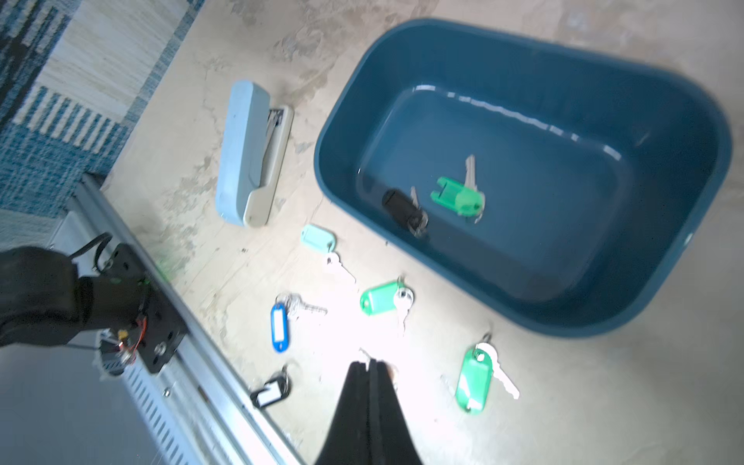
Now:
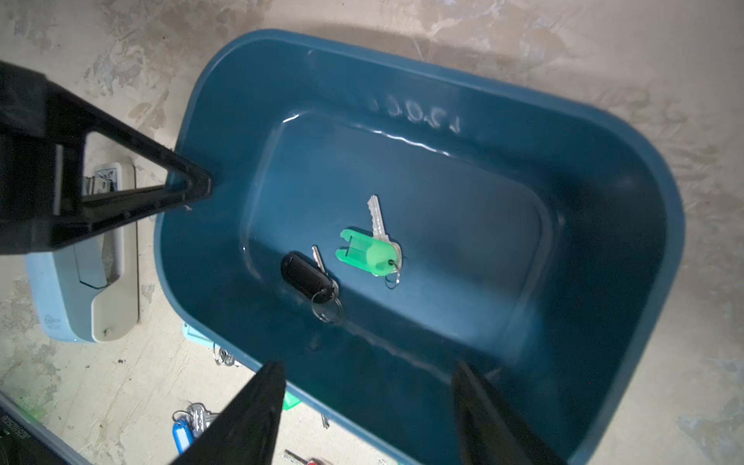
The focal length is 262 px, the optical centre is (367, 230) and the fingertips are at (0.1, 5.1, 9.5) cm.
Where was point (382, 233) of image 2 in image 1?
[472, 184]
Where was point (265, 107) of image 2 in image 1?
[399, 79]
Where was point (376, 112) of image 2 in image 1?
[484, 89]
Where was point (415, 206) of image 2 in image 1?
[505, 169]
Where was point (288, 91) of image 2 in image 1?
[419, 69]
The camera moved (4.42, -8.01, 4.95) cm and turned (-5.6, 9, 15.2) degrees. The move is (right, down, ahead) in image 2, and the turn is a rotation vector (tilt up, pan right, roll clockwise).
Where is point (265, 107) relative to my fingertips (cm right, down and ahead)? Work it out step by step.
Same point in image 1: (399, 79)
Lens distortion: small, but non-square pixels can throw off triangulation
Depth by eye ≈ 20.0 cm
Right of the camera ≈ -7.8 cm
Down from the camera ≈ -8.8 cm
Offset = (right, down, depth) − fingertips = (-7.8, -8.8, 20.0) − (0.1, 5.1, 9.5) = (-7.9, -13.9, 10.5) cm
Between the fingers? no
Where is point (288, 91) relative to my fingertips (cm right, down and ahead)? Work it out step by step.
Same point in image 1: (419, 69)
Lens distortion: small, but non-square pixels can throw off triangulation
Depth by eye ≈ 19.3 cm
Right of the camera ≈ -5.8 cm
Down from the camera ≈ -9.6 cm
Offset = (right, down, depth) − fingertips = (-5.8, -9.6, 19.3) − (0.1, 5.1, 9.5) = (-5.9, -14.7, 9.8) cm
Between the fingers? no
